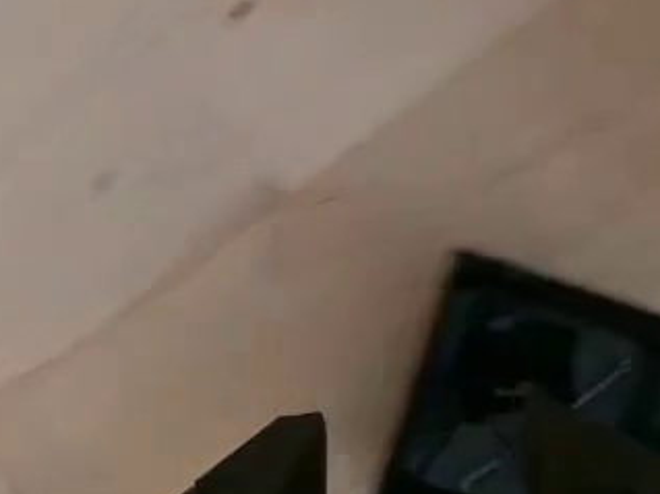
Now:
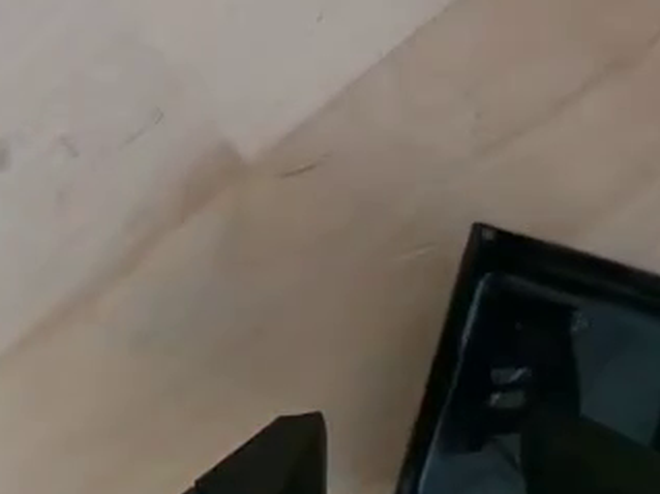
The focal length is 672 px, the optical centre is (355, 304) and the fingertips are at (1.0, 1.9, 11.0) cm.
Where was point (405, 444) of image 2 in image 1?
[397, 424]
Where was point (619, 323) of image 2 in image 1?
[578, 333]
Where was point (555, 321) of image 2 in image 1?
[523, 329]
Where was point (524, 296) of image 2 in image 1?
[498, 308]
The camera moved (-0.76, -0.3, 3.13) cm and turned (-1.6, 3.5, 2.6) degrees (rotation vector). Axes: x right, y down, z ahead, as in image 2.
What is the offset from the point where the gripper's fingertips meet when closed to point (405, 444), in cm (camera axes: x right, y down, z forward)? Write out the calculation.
Match in image 1: (397, 424)
Lens distortion: small
Without the rotation = (397, 424) rotated by (1.6, -3.5, -2.6) degrees = (361, 403)
Disparity in x = 361 - 405 = -44 px
Pixels from centre = 361 - 355 = 6 px
Depth = (focal length * move right - pixels from centre * move ahead) / disparity = (672 * (-0.76) - 6 * 3.13) / (-44) = (-510.72 - 18.78) / (-44) = -529.5 / (-44) = 12.0 cm
Right of the camera = (x - centre x) * depth / focal length = (405 - 355) * 12.0 / 672 = 0.9 cm
Down from the camera = (y - centre y) * depth / focal length = (444 - 304) * 12.0 / 672 = 2.5 cm
From the fingertips = (right, down, depth) - fingertips = (0.9, 2.5, 12.0) - (1.0, 1.9, 11.0) = (-0.1, 0.6, 1.0) cm
Would closing now pinch that exact spot? maybe
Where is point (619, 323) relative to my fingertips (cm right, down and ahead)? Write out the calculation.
Match in image 1: (578, 333)
Lens distortion: small
Without the rotation = (578, 333) rotated by (1.6, -3.5, -2.6) degrees = (534, 305)
Disparity in x = 534 - 619 = -85 px
Pixels from centre = 534 - 355 = 179 px
Depth = (focal length * move right - pixels from centre * move ahead) / disparity = (672 * (-0.76) - 179 * 3.13) / (-85) = (-510.72 - 560.27) / (-85) = -1070.99 / (-85) = 12.6 cm
Right of the camera = (x - centre x) * depth / focal length = (619 - 355) * 12.6 / 672 = 5.0 cm
Down from the camera = (y - centre y) * depth / focal length = (323 - 304) * 12.6 / 672 = 0.4 cm
From the fingertips = (right, down, depth) - fingertips = (5.0, 0.4, 12.6) - (1.0, 1.9, 11.0) = (4.0, -1.5, 1.6) cm
Would closing now pinch that exact spot? no
